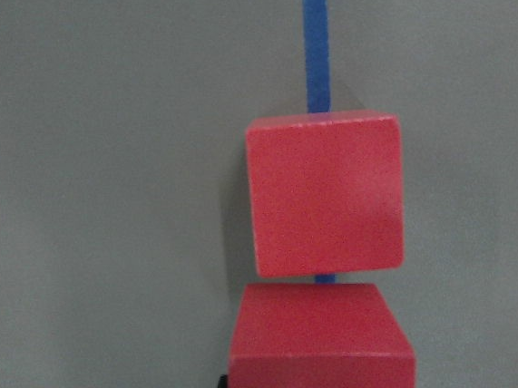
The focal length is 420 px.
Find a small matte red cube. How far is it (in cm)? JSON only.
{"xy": [321, 337], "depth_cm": 12.1}
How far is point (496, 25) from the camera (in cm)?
17.0
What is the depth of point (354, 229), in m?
0.136
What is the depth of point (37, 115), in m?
0.181
